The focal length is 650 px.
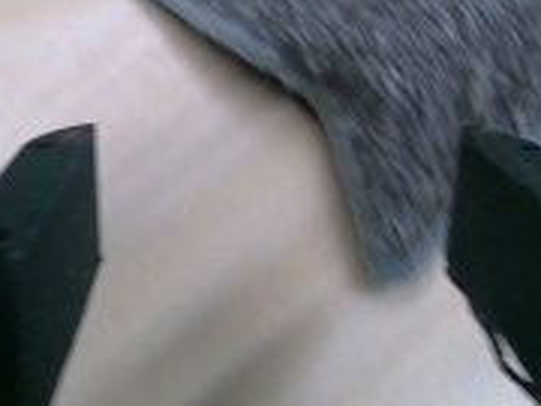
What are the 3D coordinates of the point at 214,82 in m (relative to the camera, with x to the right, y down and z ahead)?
(-0.014, -0.030, 0.159)

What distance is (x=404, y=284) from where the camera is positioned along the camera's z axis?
0.150 metres

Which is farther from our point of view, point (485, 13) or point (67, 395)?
point (485, 13)

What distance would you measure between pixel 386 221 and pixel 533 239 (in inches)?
2.77

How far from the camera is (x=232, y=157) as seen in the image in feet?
0.502

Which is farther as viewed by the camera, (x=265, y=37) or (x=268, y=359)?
(x=265, y=37)

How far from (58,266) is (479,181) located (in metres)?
0.059

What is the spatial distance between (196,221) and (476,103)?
0.261ft

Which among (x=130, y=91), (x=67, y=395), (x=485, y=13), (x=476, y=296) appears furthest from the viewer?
(x=485, y=13)

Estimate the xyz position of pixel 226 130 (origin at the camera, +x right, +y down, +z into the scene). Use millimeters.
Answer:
(-11, -17, 155)

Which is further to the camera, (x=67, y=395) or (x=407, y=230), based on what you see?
(x=407, y=230)

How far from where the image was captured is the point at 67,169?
8.5 centimetres

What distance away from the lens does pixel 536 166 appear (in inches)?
3.55

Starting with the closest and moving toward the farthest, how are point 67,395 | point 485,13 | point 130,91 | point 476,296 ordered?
1. point 476,296
2. point 67,395
3. point 130,91
4. point 485,13

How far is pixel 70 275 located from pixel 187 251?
0.057m

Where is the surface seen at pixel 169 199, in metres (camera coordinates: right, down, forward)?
(-0.023, -0.001, 0.146)

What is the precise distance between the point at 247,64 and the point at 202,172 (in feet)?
0.105

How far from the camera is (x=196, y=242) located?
0.144 meters

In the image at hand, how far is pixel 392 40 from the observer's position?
6.83 inches

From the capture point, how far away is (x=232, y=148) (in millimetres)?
154

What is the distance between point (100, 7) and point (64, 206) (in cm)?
9.4

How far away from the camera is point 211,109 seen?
156 mm

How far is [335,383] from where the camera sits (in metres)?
0.139
